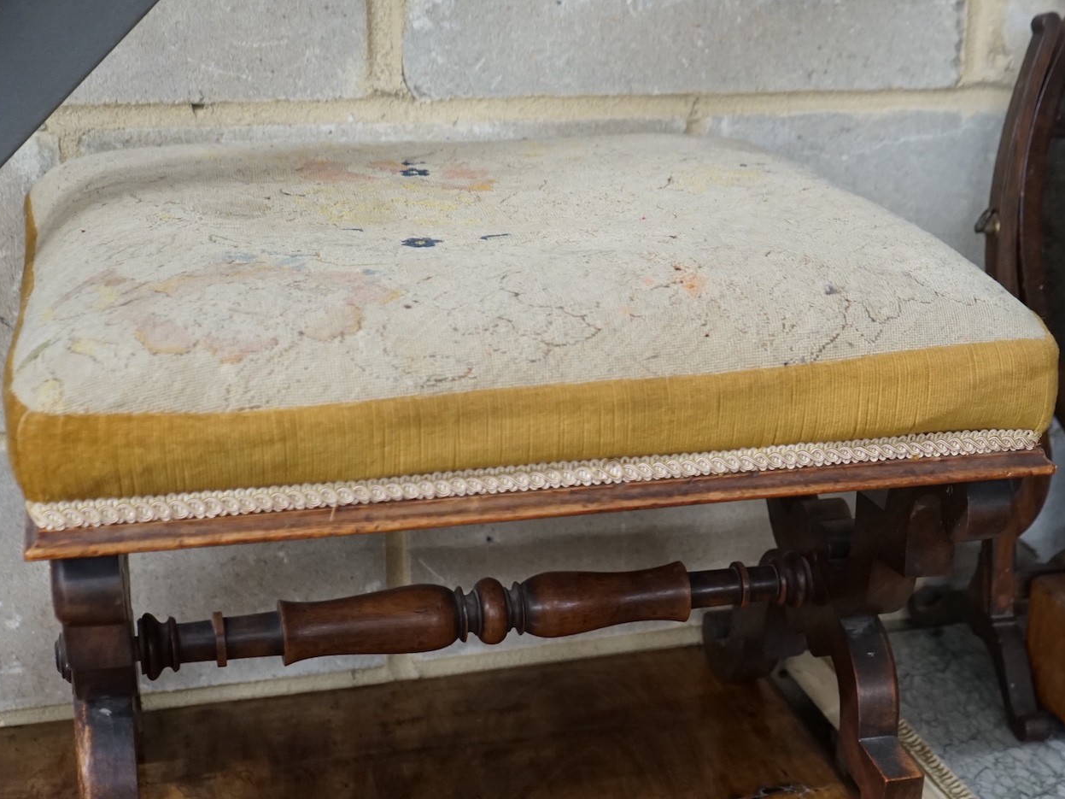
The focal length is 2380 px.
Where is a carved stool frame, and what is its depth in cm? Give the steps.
Position in the image: (425, 616)
Edge pixels: (76, 741), (1025, 516)
Size in the image = √((1025 − 76)² + (741 − 516)²) = 975 px
Real size ≈ 64.0 cm
Depth = focal length × real size ÷ size in the image = 2380 × 64.0 ÷ 975 = 156.2 cm
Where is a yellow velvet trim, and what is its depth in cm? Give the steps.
Position in the image: (532, 420)
Edge pixels: (15, 461), (1056, 378)
Size in the image = √((1056 − 15)² + (461 − 378)²) = 1044 px
Real size ≈ 60.2 cm
Depth = focal length × real size ÷ size in the image = 2380 × 60.2 ÷ 1044 = 137.2 cm
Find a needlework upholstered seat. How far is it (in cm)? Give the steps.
Position in the image: (482, 326)
Edge pixels: (15, 343), (1031, 318)
Size in the image = √((1031 − 15)² + (343 − 318)²) = 1016 px
Real size ≈ 60.1 cm
Depth = focal length × real size ÷ size in the image = 2380 × 60.1 ÷ 1016 = 140.8 cm
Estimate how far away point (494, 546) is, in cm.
195.8
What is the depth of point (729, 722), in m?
1.93
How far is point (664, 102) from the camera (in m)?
1.89
